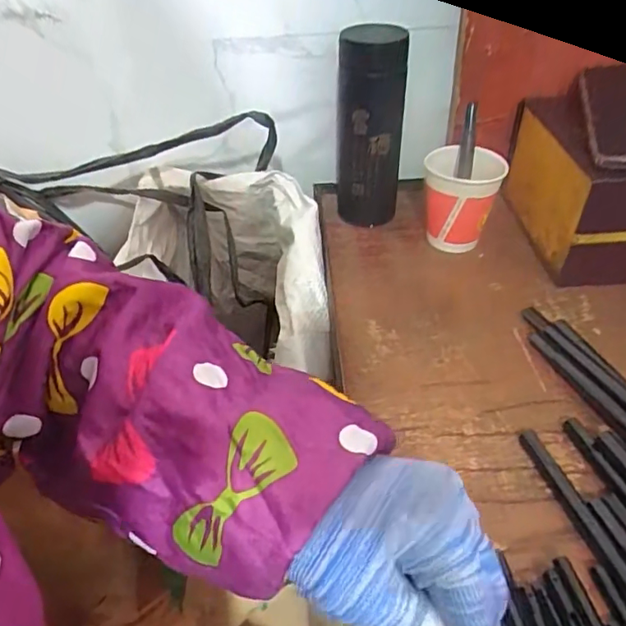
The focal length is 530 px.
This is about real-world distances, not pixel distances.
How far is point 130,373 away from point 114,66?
0.546 meters

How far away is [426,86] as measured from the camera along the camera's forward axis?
694mm

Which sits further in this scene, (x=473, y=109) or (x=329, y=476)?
(x=473, y=109)

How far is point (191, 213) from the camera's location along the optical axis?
0.559 metres

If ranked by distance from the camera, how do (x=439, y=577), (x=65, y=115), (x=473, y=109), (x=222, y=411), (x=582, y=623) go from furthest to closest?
(x=65, y=115) > (x=473, y=109) > (x=582, y=623) > (x=222, y=411) > (x=439, y=577)

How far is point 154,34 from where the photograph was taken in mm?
537

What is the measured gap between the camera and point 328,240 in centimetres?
56.5

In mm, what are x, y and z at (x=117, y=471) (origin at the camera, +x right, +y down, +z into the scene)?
(-84, 68, 227)

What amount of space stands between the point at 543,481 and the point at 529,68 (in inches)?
17.26

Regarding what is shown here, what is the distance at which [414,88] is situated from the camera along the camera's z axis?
691mm

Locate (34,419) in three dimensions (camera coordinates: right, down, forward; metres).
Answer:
(-0.133, 0.051, 0.253)

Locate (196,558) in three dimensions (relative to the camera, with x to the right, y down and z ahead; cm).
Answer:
(-4.8, 10.2, 22.0)

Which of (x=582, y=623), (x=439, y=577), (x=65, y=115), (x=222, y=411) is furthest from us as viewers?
(x=65, y=115)

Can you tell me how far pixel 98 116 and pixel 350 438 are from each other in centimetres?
50.0

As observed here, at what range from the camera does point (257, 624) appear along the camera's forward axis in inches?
22.74

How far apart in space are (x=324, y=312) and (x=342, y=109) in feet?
0.753

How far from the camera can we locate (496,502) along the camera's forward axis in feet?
1.107

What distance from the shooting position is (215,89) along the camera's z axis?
646 millimetres

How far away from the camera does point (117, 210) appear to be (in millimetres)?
673

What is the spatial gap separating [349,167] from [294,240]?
0.116m

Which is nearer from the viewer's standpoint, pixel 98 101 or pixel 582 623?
pixel 582 623

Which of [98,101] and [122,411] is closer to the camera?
[122,411]

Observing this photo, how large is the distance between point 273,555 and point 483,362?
28.1 centimetres
